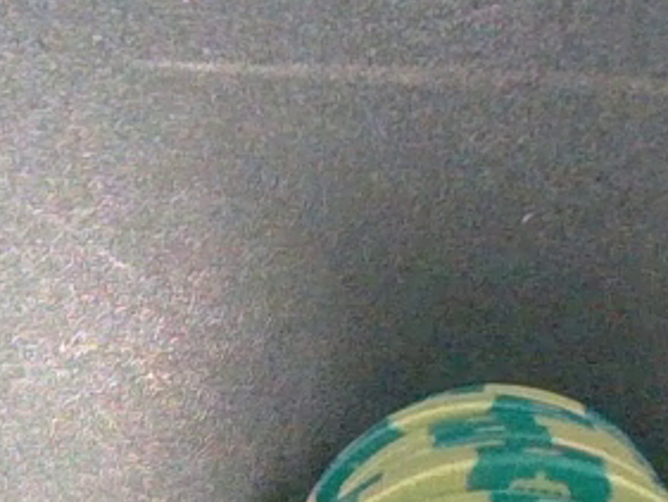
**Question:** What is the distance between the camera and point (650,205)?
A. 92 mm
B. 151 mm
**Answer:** A. 92 mm

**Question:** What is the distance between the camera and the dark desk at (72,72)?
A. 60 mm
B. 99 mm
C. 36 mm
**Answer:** B. 99 mm

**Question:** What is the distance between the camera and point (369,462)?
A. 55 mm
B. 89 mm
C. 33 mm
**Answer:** B. 89 mm

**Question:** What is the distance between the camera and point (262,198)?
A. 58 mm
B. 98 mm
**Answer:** B. 98 mm

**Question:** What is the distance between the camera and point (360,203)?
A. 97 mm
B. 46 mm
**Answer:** A. 97 mm

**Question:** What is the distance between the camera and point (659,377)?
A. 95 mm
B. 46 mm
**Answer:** A. 95 mm

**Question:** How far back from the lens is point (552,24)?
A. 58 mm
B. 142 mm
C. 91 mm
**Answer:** C. 91 mm

